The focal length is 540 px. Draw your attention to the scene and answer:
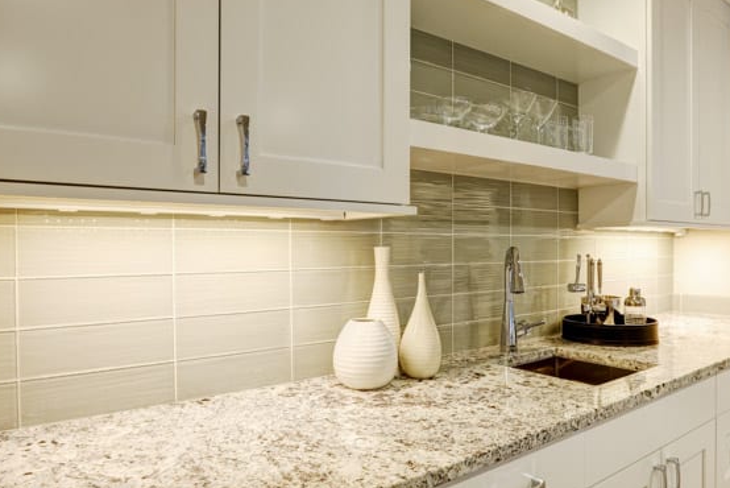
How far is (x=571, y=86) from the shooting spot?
86.8 inches

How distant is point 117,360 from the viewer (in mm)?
1204

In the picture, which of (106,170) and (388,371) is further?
(388,371)

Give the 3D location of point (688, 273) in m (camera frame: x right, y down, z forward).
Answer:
(1.70, 0.16, 2.74)

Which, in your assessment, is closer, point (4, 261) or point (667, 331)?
point (4, 261)

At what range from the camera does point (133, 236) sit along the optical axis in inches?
48.4

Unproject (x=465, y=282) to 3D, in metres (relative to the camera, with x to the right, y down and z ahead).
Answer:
(0.35, 0.13, 1.82)

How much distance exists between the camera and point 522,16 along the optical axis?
5.17 ft

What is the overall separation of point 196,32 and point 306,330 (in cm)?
79

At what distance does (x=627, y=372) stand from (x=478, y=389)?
0.62 m

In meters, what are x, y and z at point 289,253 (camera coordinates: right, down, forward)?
(-0.20, 0.03, 1.44)

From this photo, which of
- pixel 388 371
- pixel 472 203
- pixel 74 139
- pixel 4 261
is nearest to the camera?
pixel 74 139

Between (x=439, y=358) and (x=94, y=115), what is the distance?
1000mm

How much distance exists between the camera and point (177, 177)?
95 centimetres

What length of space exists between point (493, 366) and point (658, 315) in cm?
144

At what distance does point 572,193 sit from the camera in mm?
2203

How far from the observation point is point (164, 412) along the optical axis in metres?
1.20

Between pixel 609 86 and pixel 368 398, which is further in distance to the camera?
pixel 609 86

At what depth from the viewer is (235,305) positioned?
53.3 inches

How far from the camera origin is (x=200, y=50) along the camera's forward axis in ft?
3.19

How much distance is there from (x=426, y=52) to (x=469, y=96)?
0.74 feet

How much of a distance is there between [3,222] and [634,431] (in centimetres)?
147

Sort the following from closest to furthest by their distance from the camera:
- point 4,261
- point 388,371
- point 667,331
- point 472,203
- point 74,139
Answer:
point 74,139 < point 4,261 < point 388,371 < point 472,203 < point 667,331
